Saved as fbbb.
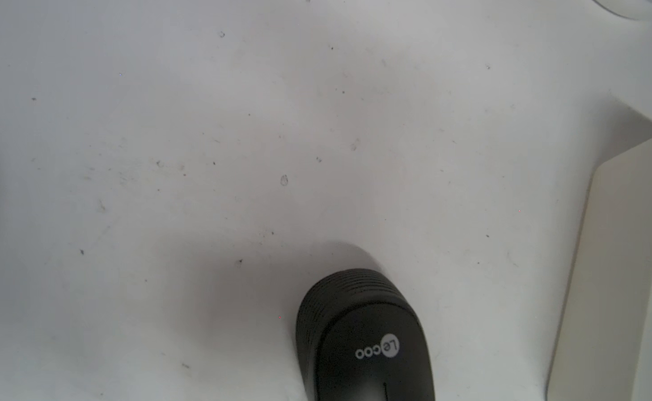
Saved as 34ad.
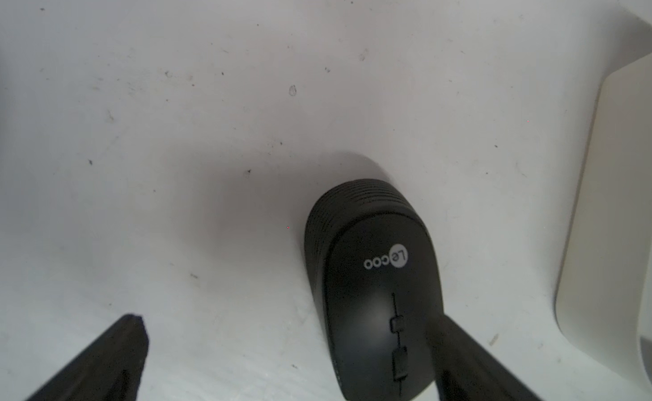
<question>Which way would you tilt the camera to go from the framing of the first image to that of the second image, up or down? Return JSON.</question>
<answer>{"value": "down"}</answer>
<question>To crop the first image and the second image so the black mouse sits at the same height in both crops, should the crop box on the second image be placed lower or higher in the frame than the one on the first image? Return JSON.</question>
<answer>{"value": "higher"}</answer>
